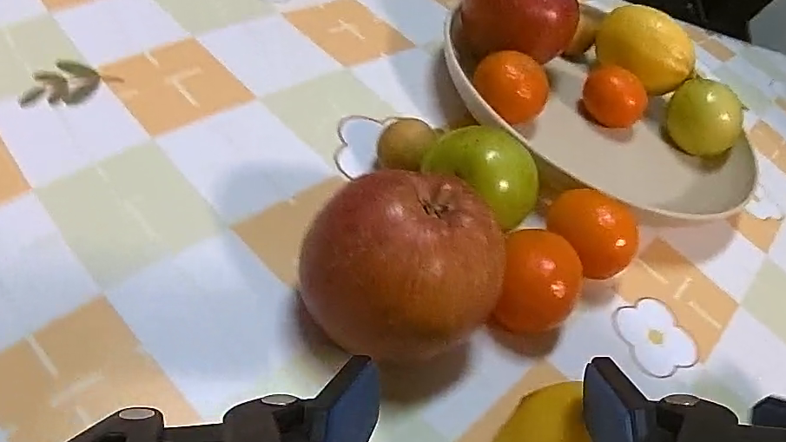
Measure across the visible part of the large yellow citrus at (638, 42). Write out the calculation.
Real size ≈ 6.1 cm
Edge pixels: (603, 20), (689, 74)
Apparent size = √((689 - 603)² + (74 - 20)²) = 102 px
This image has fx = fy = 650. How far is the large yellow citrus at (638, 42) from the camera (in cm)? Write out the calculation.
Depth = focal length · real size / apparent size = 650 · 6.1 / 102 = 38.9 cm
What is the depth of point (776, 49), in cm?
137.8
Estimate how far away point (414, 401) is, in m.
0.204
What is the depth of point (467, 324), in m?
0.189
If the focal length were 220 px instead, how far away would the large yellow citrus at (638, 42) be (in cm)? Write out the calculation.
Depth = focal length · real size / apparent size = 220 · 6.1 / 102 = 13.2 cm
